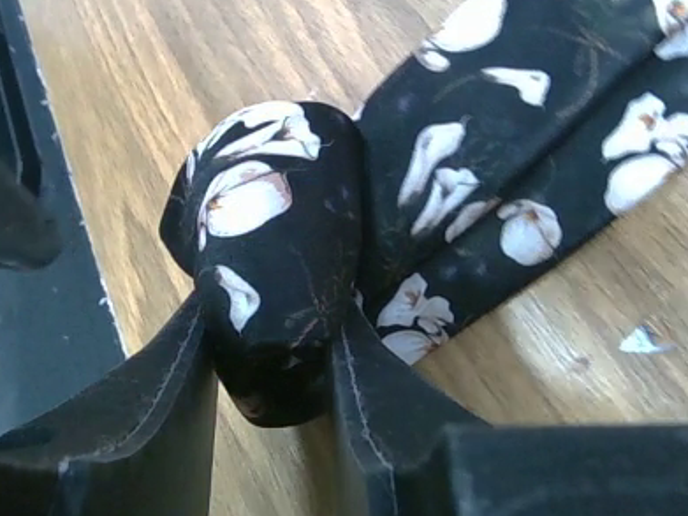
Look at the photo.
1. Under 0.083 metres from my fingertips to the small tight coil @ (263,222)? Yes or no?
Yes.
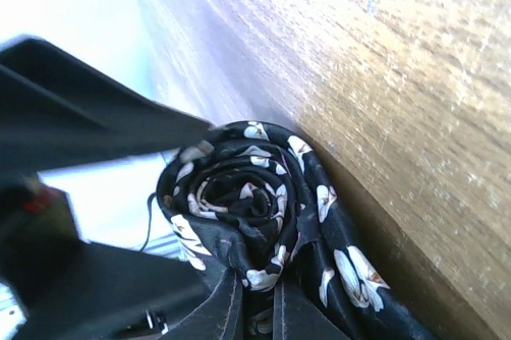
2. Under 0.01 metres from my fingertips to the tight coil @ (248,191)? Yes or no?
No.
